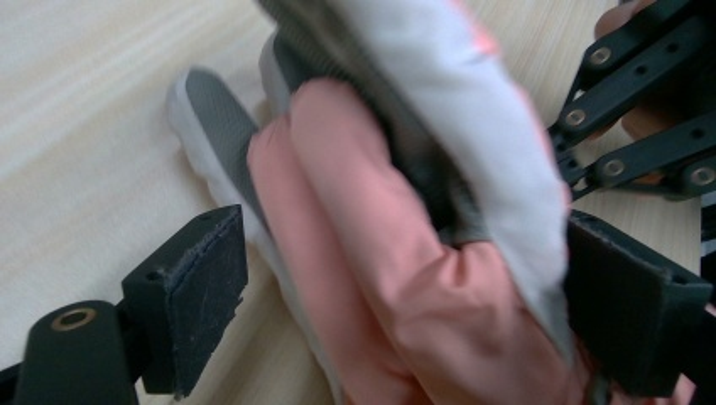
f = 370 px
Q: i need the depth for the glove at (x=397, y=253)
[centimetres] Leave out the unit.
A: 7.4
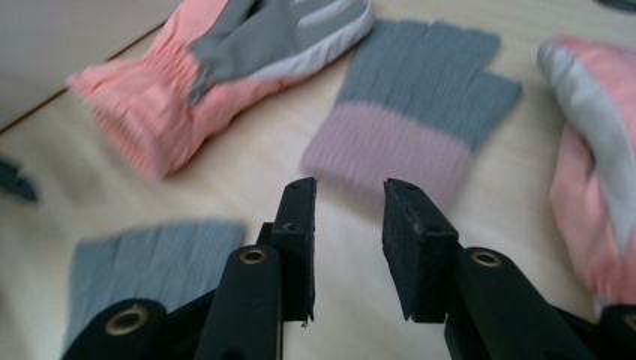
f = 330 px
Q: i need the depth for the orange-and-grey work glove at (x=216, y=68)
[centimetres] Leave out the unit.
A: 19.7
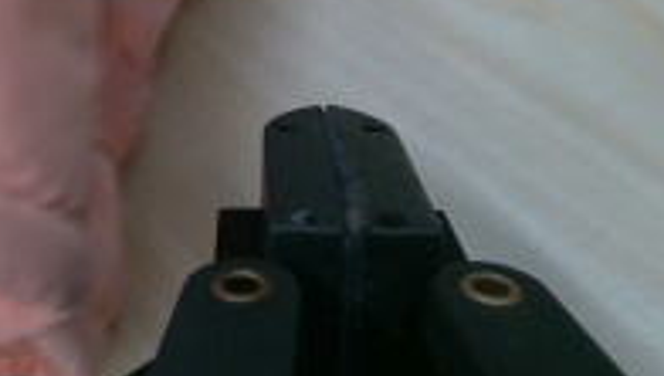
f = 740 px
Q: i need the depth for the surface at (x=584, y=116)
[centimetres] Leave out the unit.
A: 14.2
